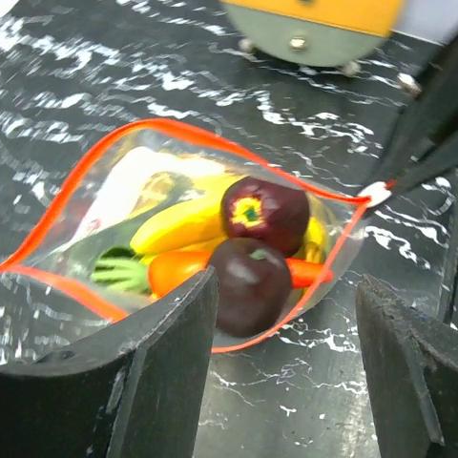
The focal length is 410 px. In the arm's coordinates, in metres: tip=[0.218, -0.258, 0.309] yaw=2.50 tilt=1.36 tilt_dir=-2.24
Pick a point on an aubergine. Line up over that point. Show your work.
Aubergine: pixel (254, 276)
Where the gripper would land: (253, 389)
Gap right in the picture ≈ -0.009 m
Gap up in the picture ≈ 0.039 m
Picture right, in the arm's axes = (cos(yaw), sin(yaw)) = (cos(2.50), sin(2.50)) = (-0.801, 0.598)
Picture up, in the arm's axes = (-sin(yaw), cos(yaw)) = (-0.598, -0.801)
Move = gap right × picture right + gap up × picture up = -0.009 × (-0.801, 0.598) + 0.039 × (-0.598, -0.801) = (-0.016, -0.037) m
New position = tip + move = (0.218, -0.258) + (-0.016, -0.037) = (0.202, -0.295) m
Length of the move = √((-0.016)² + (-0.037)²) = 0.040 m
Lined up before the move (within 0.02 m)? 0.040 ≥ 0.02, so no
